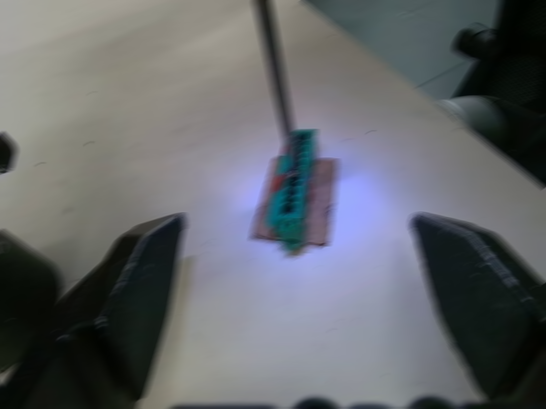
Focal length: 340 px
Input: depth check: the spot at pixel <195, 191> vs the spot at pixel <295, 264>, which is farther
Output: spot at pixel <195, 191>
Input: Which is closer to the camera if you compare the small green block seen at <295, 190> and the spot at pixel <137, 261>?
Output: spot at pixel <137, 261>
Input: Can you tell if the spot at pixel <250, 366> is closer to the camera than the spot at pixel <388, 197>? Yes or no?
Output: Yes
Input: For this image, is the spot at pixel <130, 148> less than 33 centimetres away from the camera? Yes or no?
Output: Yes
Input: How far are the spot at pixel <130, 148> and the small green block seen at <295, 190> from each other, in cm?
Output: 10
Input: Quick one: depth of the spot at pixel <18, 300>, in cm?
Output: 11
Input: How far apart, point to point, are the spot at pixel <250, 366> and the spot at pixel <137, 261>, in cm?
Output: 5
